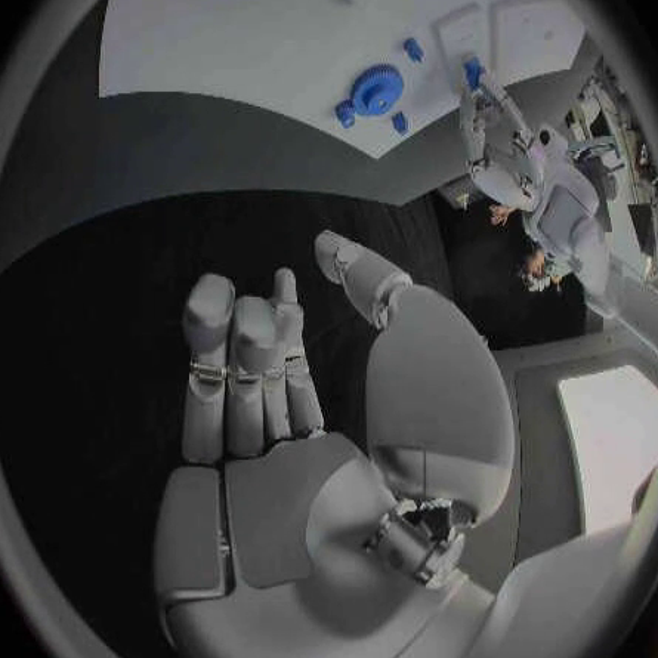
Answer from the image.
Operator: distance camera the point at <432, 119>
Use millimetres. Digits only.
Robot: 221
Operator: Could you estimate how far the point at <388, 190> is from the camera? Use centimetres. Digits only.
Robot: 52
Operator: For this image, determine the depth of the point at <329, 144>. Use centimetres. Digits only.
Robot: 24
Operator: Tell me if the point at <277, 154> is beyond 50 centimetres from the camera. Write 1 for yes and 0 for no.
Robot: 0
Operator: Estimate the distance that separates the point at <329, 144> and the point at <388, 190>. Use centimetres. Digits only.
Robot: 35
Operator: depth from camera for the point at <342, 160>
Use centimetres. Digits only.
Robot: 30
